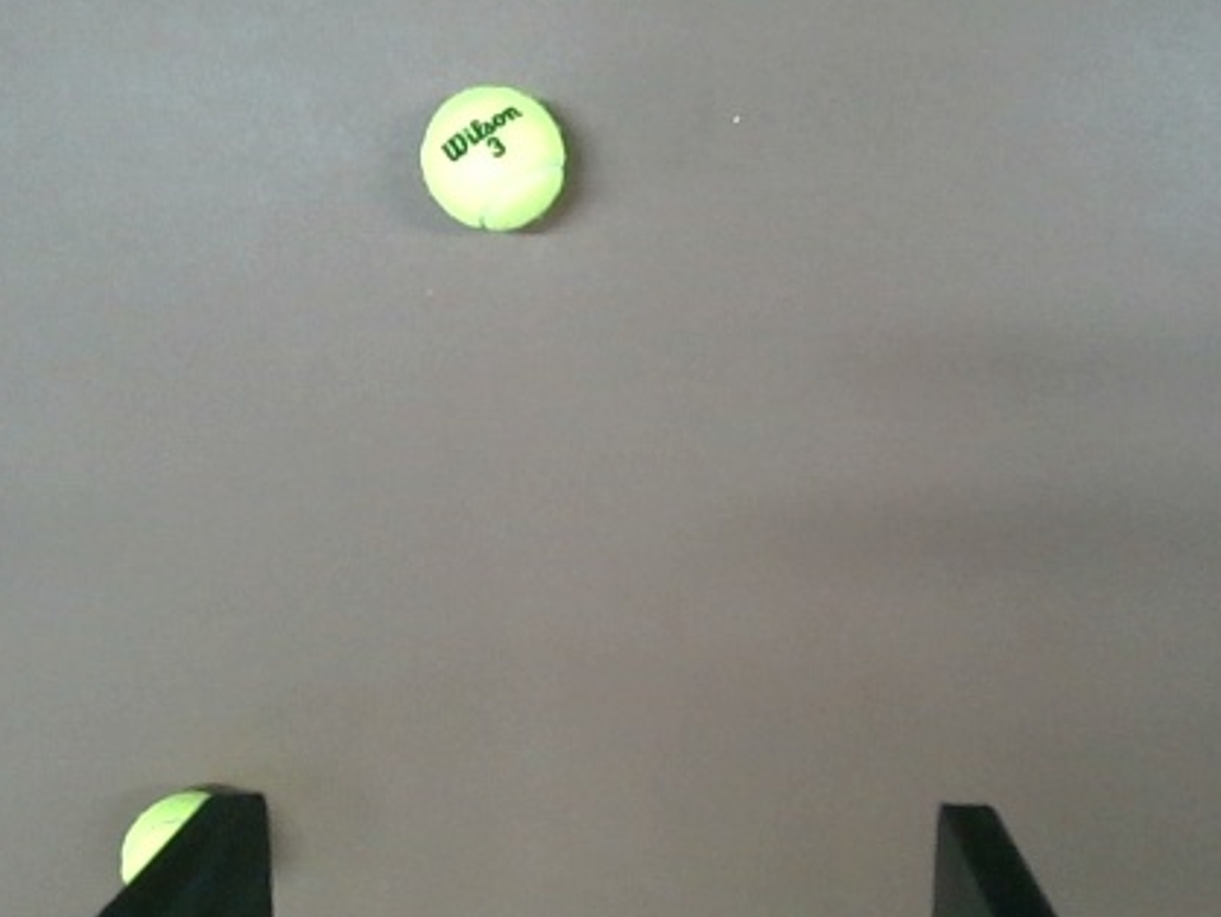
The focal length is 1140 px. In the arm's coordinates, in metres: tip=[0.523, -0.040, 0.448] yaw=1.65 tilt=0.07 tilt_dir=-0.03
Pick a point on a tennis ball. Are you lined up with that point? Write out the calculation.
Tennis ball: at (495, 150)
Spot straight below the gripper: (663, 420)
Gap right in the image ~ -0.073 m
Gap up in the image ~ 0.137 m
Image right, in the arm's axes = (cos(yaw), sin(yaw)) = (cos(1.65), sin(1.65)) = (-0.079, 0.997)
Image up, in the arm's axes = (-sin(yaw), cos(yaw)) = (-0.997, -0.079)
Move = gap right * image right + gap up * image up = -0.073 * (-0.079, 0.997) + 0.137 * (-0.997, -0.079) = (-0.131, -0.084) m
New position = tip + move = (0.523, -0.040) + (-0.131, -0.084) = (0.392, -0.124) m
Distance to move = sqrt((-0.131)**2 + (-0.084)**2) = 0.156 m
Lined up (within 0.02 m)? 0.156 >= 0.02, so no
